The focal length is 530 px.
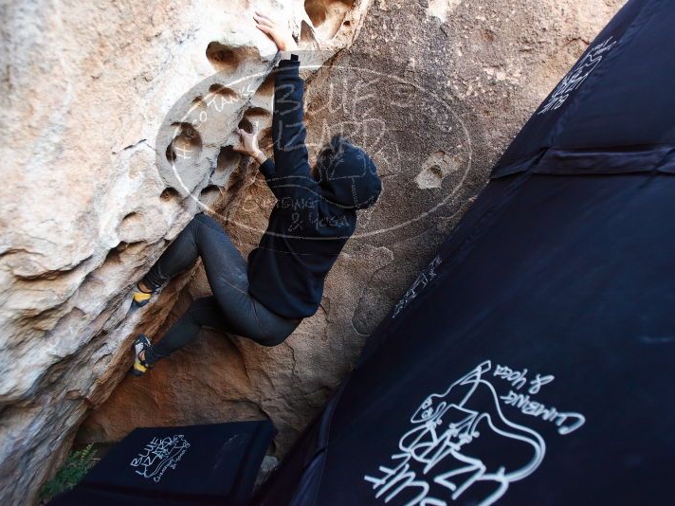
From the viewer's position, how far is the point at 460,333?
124 centimetres

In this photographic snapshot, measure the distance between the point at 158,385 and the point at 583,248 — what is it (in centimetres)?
170

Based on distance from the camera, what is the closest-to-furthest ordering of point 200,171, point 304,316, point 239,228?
1. point 200,171
2. point 304,316
3. point 239,228

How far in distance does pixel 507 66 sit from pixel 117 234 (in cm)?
149

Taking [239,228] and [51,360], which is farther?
[239,228]

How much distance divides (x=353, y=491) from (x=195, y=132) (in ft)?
3.04

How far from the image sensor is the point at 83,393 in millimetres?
1614

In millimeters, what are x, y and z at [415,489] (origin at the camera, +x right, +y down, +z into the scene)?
(141, 427, 962)

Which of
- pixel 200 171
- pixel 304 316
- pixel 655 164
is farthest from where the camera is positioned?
pixel 304 316

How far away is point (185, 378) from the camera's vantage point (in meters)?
2.14

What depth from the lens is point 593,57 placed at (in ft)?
5.56

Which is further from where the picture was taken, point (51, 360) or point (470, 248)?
point (470, 248)

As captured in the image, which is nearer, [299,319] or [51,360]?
[51,360]

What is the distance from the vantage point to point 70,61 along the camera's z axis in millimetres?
983

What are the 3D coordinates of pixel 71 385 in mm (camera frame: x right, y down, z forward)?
(-771, 384, 1516)

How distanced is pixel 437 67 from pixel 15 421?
67.7 inches

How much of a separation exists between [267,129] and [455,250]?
0.71 meters

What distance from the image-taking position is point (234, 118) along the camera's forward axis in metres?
1.42

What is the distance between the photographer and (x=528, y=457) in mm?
841

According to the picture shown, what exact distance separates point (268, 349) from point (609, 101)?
1.44 m

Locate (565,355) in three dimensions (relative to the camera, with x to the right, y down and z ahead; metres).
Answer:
(0.40, 0.18, 0.94)

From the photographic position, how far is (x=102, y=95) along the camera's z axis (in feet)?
3.50

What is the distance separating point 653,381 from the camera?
0.79 metres
